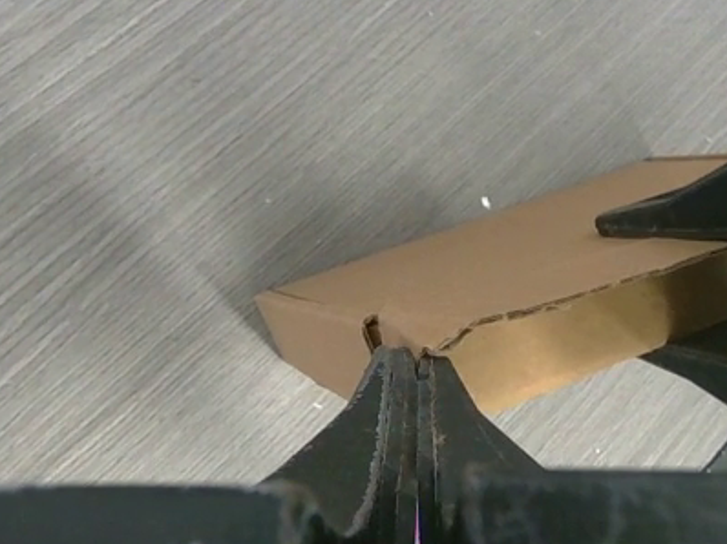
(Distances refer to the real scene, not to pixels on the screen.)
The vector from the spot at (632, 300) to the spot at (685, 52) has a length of twenty-three centimetres.
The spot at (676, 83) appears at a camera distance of thirty-five centimetres.
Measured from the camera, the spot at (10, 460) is twenty-six centimetres away.
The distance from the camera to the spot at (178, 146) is twenty-eight centimetres.
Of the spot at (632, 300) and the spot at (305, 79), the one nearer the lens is the spot at (632, 300).
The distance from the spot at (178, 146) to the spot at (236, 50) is four centimetres.
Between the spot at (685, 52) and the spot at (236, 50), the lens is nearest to the spot at (236, 50).
